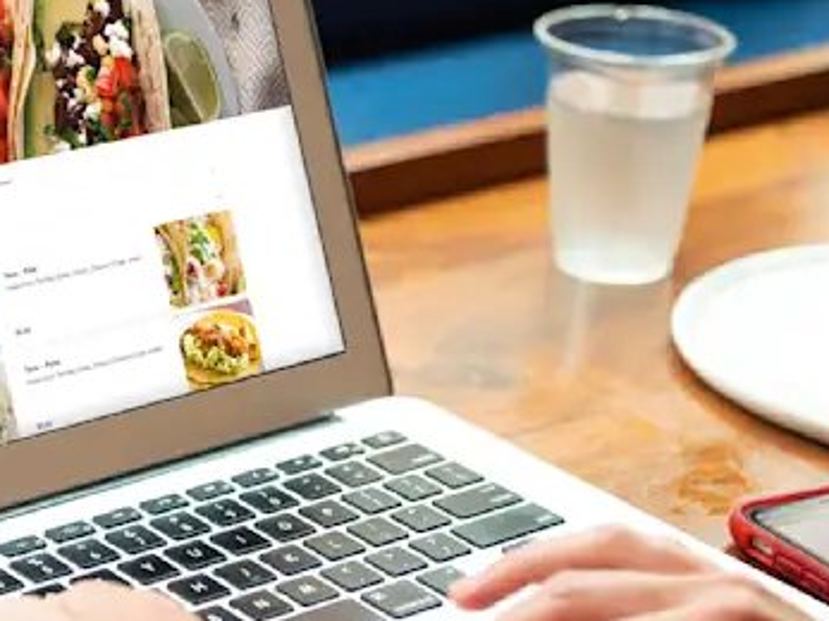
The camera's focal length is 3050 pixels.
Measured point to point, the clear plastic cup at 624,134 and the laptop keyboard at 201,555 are 35.0 cm apart.
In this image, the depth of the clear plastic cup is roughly 121.8 cm.
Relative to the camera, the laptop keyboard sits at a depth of 96.0 cm.
